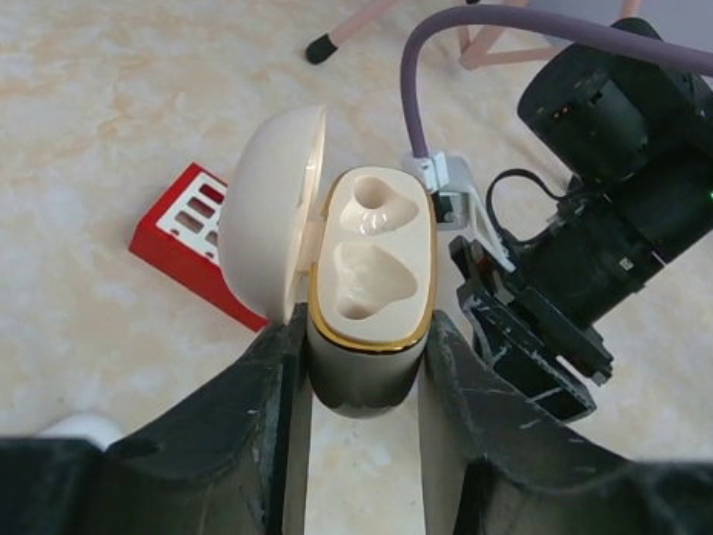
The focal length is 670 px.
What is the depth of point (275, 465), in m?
0.087
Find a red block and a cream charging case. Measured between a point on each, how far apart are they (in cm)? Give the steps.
Red block: pixel (172, 240), depth ≈ 39.4 cm
Cream charging case: pixel (358, 248), depth ≈ 11.8 cm
Difference across the image ≈ 11.2 cm
Depth difference = 39.4 − 11.8 = 27.6 cm
Straight-line distance = √(difference across the image² + depth difference²) = √(11.2² + 27.6²) = 29.8 cm
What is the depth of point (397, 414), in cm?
43.9
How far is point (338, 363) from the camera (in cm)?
11.3
